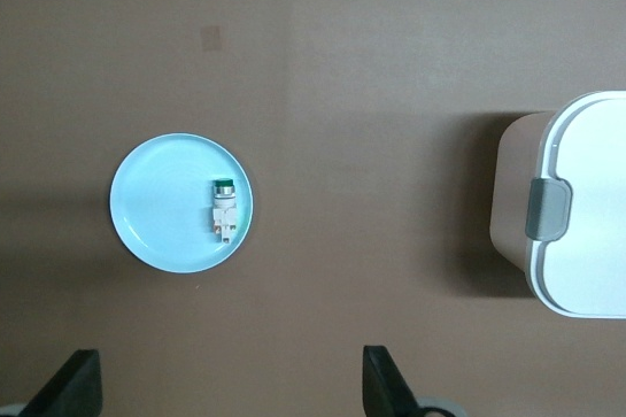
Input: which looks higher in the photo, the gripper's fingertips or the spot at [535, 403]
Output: the gripper's fingertips
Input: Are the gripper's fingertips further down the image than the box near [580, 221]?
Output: yes
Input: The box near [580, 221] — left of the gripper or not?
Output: no
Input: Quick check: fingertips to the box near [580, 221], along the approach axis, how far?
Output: ~29.0cm
